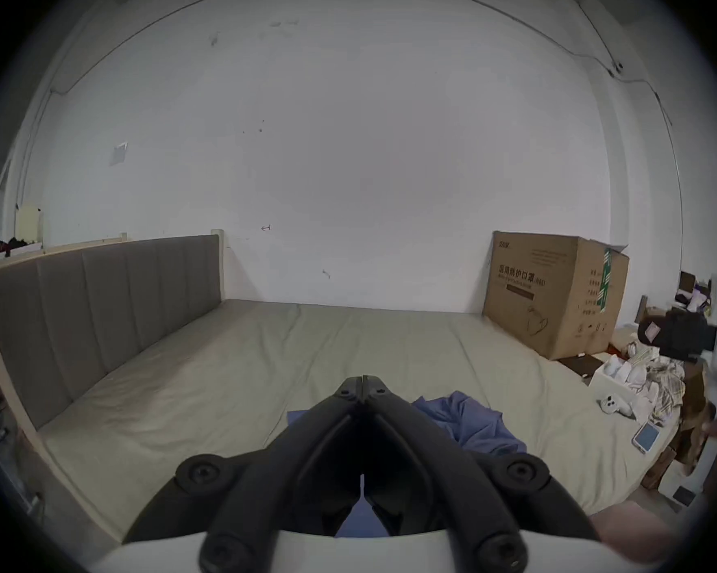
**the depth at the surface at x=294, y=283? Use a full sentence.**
From the lens, the surface at x=294, y=283 is about 119 cm away.

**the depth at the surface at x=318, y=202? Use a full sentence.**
From the lens, the surface at x=318, y=202 is about 111 cm away.

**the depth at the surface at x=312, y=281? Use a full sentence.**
From the lens, the surface at x=312, y=281 is about 120 cm away.

